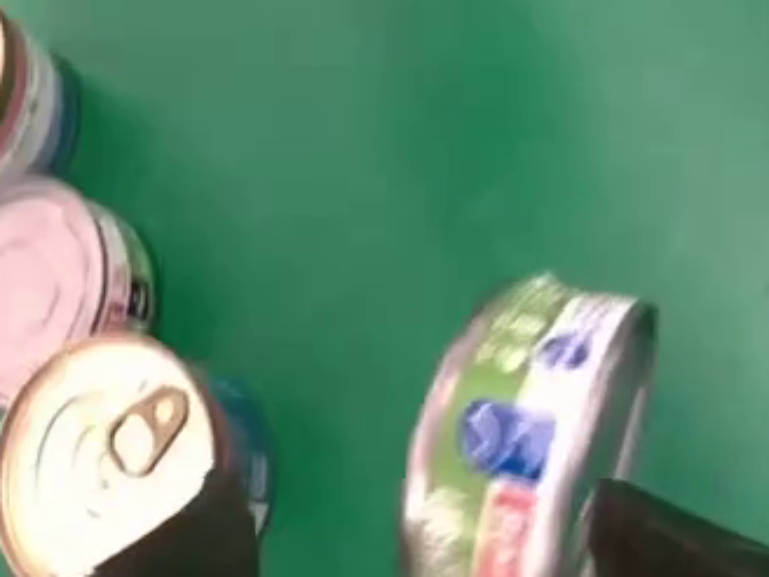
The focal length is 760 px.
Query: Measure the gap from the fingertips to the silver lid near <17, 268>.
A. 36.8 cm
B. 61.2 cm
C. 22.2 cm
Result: C
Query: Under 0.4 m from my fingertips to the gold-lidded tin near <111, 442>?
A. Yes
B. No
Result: A
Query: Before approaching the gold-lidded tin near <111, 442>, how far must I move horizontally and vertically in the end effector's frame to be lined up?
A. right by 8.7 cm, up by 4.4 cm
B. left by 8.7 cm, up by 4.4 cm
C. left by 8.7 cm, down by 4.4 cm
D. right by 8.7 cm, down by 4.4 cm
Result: C
